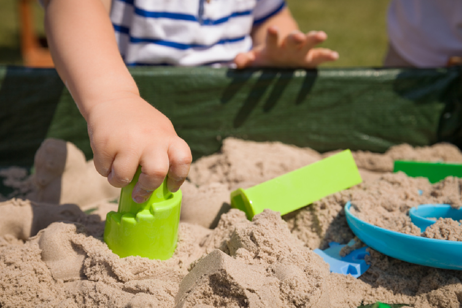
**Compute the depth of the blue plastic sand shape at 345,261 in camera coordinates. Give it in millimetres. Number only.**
446

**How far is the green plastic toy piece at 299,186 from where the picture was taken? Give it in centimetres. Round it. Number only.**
50

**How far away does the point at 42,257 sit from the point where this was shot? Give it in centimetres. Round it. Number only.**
41

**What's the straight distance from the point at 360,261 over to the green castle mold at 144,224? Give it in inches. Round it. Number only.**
7

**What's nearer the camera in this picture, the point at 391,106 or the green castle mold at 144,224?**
green castle mold at 144,224

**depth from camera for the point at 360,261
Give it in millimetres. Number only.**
446

